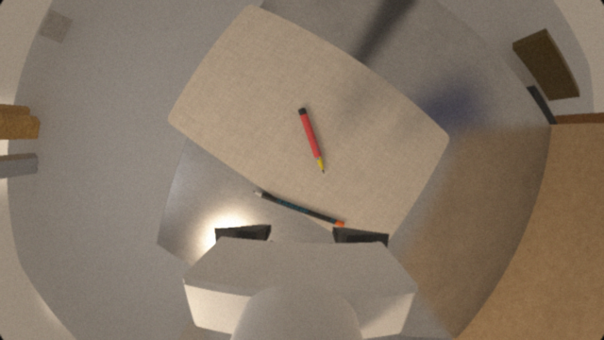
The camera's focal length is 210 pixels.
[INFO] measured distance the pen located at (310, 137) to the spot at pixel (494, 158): 34.4 cm
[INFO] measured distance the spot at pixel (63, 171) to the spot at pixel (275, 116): 217.0 cm
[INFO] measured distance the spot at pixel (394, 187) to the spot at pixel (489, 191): 21.4 cm
